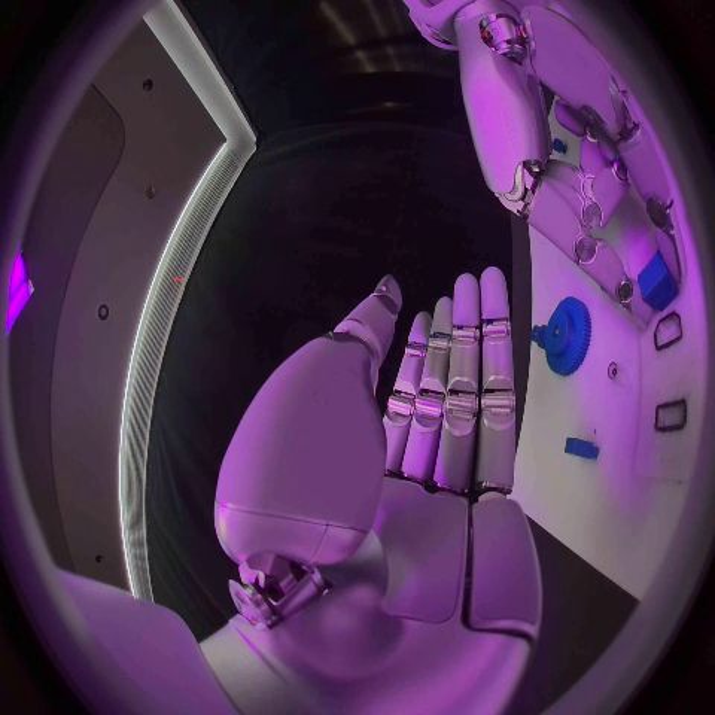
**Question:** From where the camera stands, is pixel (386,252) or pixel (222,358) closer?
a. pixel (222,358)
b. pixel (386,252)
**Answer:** b

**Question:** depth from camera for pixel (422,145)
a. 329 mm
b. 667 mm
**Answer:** b

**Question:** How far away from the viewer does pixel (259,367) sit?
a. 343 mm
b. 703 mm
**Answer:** b

